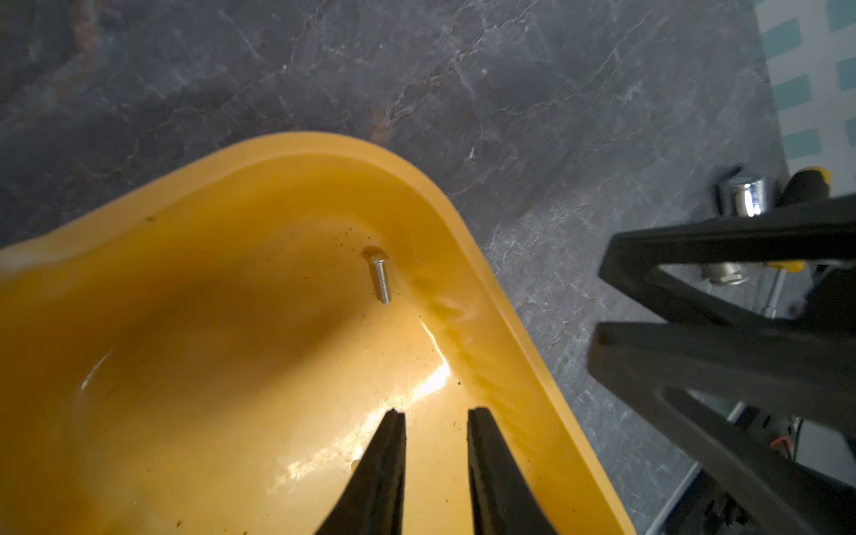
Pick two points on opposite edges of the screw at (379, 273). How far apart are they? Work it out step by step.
Real span ≈ 2.4 cm
Edge pixels: (377, 254), (383, 303)
Span in pixels = √((383 - 377)² + (303 - 254)²) = 49 px
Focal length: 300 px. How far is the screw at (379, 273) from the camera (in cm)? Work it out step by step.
Depth = focal length · real span / span in pixels = 300 · 2.4 / 49 = 14.7 cm
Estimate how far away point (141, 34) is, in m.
0.12
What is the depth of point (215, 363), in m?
0.13
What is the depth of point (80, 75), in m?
0.11
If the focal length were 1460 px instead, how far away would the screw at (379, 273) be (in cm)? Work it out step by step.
Depth = focal length · real span / span in pixels = 1460 · 2.4 / 49 = 71.5 cm
